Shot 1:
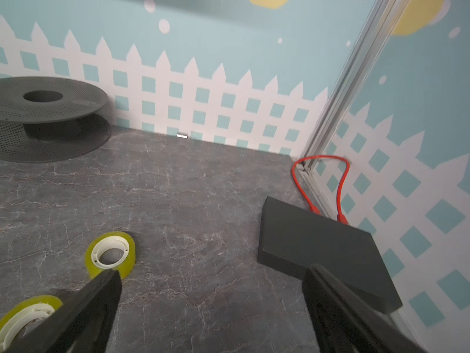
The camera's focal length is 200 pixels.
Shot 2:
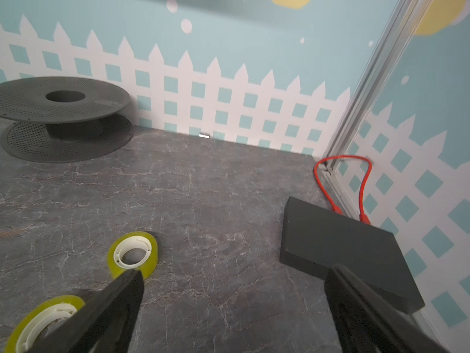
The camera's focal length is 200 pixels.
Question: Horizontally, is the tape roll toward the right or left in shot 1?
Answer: left

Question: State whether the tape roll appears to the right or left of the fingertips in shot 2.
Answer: left

